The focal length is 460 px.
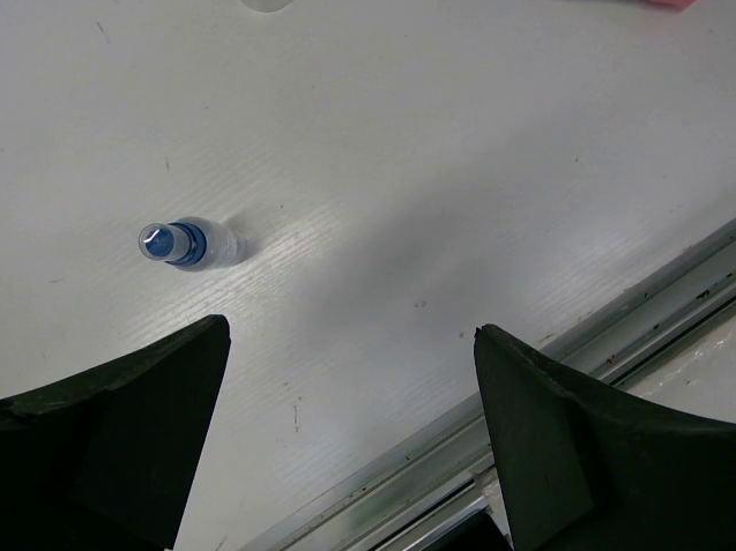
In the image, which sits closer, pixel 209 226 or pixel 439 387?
pixel 209 226

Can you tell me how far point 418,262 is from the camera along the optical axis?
0.343 m

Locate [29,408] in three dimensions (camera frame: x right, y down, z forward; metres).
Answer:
(-0.054, 0.021, 0.071)

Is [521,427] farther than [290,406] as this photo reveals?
No

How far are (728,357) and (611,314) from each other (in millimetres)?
100

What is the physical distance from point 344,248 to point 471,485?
0.215 m

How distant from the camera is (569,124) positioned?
0.346m

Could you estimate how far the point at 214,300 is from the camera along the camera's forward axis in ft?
1.093

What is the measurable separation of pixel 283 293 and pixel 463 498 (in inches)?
8.51

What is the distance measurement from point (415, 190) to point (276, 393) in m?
0.184

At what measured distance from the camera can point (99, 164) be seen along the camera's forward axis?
32.2cm

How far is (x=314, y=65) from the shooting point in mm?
330

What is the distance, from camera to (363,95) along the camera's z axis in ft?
1.095

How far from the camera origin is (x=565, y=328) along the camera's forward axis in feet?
1.164

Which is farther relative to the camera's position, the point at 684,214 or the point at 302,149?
the point at 684,214

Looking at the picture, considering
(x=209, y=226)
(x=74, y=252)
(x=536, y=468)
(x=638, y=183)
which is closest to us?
(x=536, y=468)

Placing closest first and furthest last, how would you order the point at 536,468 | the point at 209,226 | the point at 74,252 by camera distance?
the point at 536,468 → the point at 209,226 → the point at 74,252

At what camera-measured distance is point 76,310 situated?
326mm

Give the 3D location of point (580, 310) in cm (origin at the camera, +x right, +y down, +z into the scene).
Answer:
(16.7, 2.7, 35.5)

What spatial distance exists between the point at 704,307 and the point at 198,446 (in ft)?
1.319

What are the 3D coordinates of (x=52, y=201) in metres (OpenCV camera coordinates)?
(-0.226, -0.053, 0.321)

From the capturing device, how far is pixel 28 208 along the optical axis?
320mm

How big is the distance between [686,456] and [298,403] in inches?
12.32
